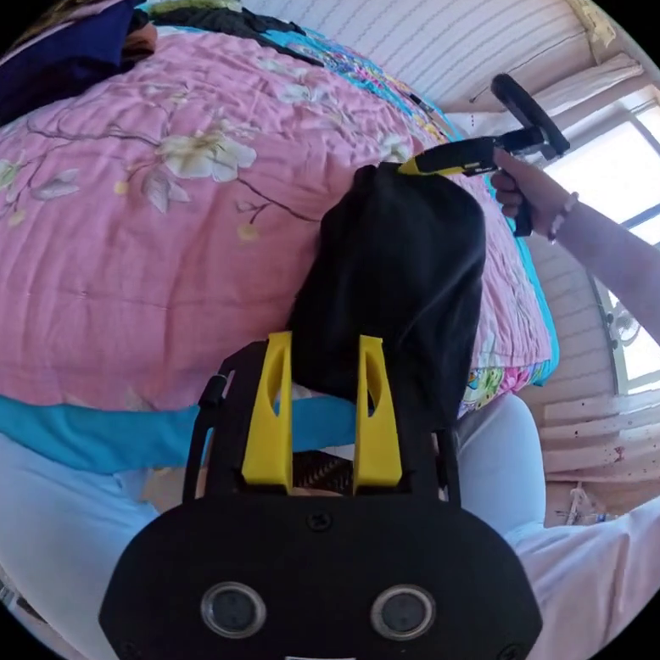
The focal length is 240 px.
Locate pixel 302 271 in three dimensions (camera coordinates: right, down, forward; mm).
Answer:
(-32, -67, 267)

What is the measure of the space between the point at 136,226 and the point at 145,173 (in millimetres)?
84

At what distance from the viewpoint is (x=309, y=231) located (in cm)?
28.9

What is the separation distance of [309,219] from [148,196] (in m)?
0.20

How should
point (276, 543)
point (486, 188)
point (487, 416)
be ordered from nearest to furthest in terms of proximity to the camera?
point (276, 543) < point (487, 416) < point (486, 188)

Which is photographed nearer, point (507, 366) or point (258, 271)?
point (258, 271)

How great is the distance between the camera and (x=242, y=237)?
0.24m

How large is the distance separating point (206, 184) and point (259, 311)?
17.4cm

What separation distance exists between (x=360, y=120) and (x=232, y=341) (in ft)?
2.44

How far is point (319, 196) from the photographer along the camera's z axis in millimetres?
328

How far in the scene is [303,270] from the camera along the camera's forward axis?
0.27 metres

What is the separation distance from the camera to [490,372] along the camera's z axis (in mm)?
535

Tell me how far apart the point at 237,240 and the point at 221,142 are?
0.17 metres

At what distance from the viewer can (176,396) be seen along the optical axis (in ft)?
0.61

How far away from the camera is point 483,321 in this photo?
1.688ft

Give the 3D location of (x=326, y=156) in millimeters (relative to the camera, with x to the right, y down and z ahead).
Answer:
(-8, -326, 379)

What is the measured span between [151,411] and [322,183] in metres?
0.39

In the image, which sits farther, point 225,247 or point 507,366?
point 507,366

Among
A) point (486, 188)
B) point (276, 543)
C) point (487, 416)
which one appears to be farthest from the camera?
point (486, 188)

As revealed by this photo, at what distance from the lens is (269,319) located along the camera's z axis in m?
0.24

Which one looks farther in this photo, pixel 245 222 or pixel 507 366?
pixel 507 366

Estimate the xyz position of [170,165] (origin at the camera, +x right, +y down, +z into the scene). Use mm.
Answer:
(-195, -202, 212)

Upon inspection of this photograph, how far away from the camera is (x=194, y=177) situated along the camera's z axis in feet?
0.74
